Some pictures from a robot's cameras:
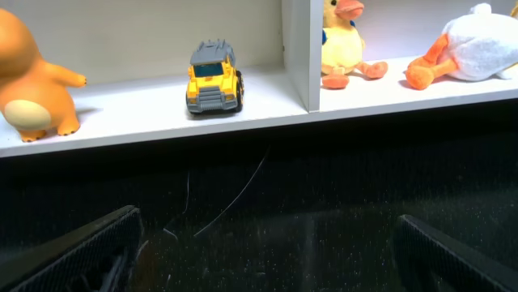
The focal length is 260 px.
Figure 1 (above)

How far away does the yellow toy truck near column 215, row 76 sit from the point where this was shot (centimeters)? 29.3cm.
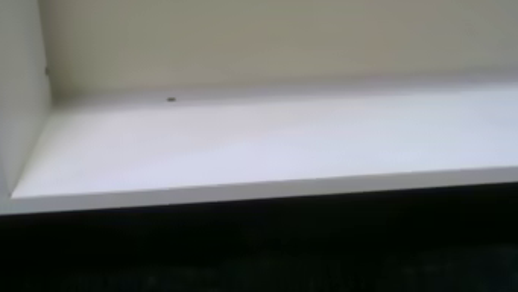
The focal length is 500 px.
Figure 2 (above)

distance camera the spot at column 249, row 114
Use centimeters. 42.8cm.
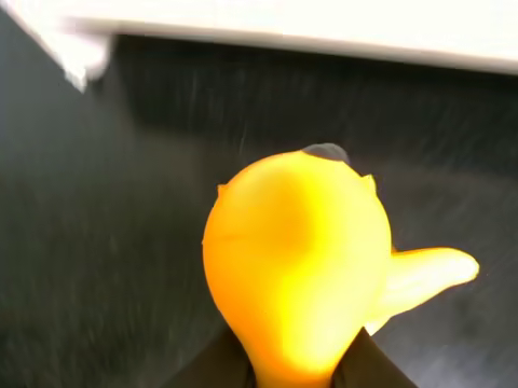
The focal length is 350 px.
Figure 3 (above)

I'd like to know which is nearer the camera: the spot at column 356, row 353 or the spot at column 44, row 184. The spot at column 356, row 353.
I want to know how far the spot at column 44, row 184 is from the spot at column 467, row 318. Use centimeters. 32.1cm.
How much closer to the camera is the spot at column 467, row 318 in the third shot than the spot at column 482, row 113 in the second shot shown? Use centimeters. 23.9cm.
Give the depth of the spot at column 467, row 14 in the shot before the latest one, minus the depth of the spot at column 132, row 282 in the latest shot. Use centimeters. 26.9cm.
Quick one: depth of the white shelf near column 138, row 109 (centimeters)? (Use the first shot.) 34.6cm.
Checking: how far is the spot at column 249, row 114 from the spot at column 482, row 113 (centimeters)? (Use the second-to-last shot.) 18.9cm.
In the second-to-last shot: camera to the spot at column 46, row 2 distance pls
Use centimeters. 41.6cm.
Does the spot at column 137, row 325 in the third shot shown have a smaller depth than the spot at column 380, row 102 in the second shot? Yes.
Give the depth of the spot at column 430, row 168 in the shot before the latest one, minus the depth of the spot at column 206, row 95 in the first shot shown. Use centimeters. 6.4cm.
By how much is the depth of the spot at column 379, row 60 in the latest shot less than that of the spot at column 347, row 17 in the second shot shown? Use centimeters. 21.1cm.
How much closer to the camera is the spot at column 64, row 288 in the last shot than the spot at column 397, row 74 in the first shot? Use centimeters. 10.7cm.
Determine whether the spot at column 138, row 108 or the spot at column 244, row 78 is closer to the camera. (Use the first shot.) The spot at column 138, row 108.
